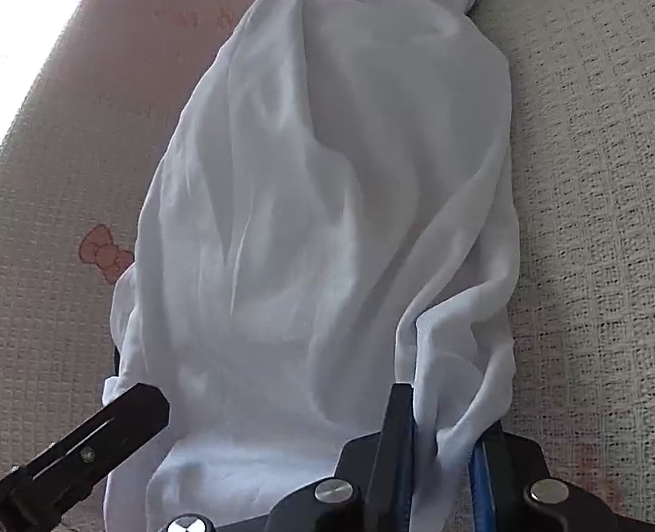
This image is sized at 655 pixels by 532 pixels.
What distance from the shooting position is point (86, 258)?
36.3 cm

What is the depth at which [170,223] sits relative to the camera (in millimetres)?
175

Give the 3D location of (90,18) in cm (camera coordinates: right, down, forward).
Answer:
(-26.0, -24.6, 41.1)

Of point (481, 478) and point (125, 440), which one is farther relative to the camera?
point (125, 440)

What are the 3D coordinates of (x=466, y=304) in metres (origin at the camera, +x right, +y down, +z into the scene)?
(0.034, 0.010, 0.118)

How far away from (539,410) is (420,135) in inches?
3.69

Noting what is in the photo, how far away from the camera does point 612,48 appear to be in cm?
13.7

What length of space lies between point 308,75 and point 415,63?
0.04m

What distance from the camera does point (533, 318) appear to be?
136 mm

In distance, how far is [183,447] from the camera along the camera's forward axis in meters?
0.16

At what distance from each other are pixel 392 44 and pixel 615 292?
116 mm

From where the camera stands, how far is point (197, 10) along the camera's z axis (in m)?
0.47

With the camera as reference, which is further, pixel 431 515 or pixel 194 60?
pixel 194 60

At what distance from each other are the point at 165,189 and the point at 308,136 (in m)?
0.07

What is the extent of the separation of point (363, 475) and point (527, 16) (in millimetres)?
191

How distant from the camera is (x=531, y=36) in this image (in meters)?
0.17

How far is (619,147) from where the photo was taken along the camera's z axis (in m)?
0.13

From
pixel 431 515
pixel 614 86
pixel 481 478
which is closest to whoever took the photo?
pixel 481 478

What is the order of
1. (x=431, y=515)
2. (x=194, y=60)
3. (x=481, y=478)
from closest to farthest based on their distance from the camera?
(x=481, y=478)
(x=431, y=515)
(x=194, y=60)

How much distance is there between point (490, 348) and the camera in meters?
0.12

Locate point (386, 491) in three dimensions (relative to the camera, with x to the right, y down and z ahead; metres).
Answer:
(0.009, 0.038, 0.076)

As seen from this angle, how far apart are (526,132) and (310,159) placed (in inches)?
3.18

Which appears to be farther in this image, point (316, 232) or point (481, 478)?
point (316, 232)
